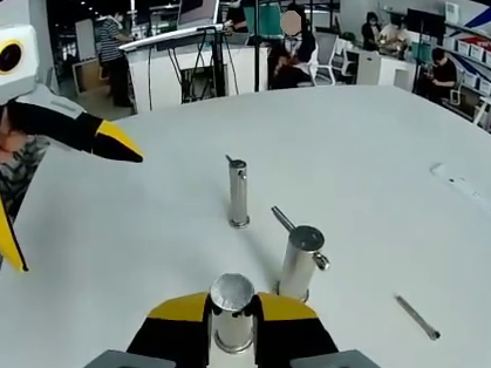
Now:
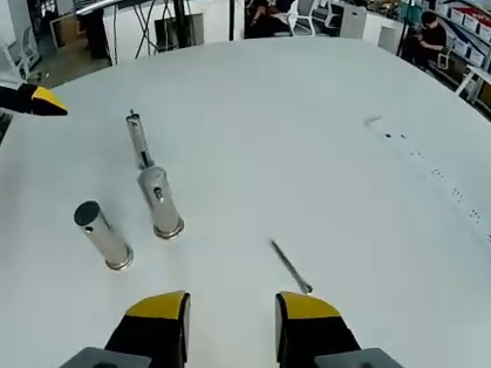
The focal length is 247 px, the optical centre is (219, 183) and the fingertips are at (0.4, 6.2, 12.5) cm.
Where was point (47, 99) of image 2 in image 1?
[116, 137]
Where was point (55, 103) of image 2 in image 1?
[126, 144]
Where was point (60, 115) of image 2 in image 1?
[129, 161]
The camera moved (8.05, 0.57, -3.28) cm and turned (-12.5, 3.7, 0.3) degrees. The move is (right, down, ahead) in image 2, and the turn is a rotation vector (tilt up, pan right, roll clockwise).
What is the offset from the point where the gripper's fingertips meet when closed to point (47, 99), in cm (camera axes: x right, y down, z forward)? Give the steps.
Same point in image 1: (116, 137)
Lens distortion: too large to triangulate
Depth by eye ≈ 20.1 cm
Right of the camera ≈ -18.1 cm
Down from the camera ≈ -8.9 cm
Offset = (right, down, depth) − fingertips = (-18.1, -8.9, 20.1) − (0.4, 6.2, 12.5) = (-18.5, -15.1, 7.6) cm
Would closing now pinch that exact spot? no
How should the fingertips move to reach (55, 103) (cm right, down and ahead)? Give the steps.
Same point in image 1: (126, 144)
Lens distortion: too large to triangulate
Depth by eye ≈ 20.7 cm
Right of the camera ≈ -17.2 cm
Down from the camera ≈ -8.4 cm
Offset = (right, down, depth) − fingertips = (-17.2, -8.4, 20.7) − (0.4, 6.2, 12.5) = (-17.6, -14.6, 8.2) cm
Would closing now pinch that exact spot? no
